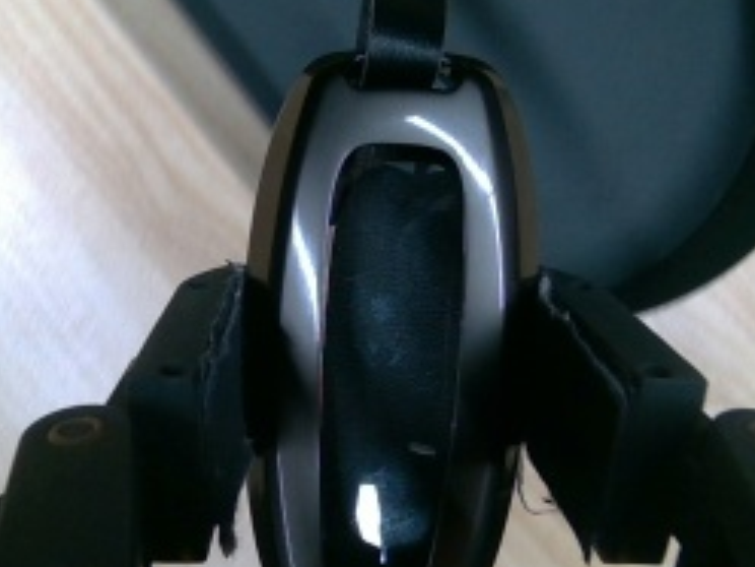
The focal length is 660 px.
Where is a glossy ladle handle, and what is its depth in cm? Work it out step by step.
Position in the image: (385, 373)
Edge pixels: (248, 352), (503, 360)
Size in pixels = √((503 − 248)² + (360 − 352)²) = 255 px
Physical size ≈ 3.3 cm
Distance = focal length × physical size ÷ size in pixels = 660 × 3.3 ÷ 255 = 8.5 cm
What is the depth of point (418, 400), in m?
0.084
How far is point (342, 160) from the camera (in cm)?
8.1
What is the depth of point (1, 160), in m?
0.181
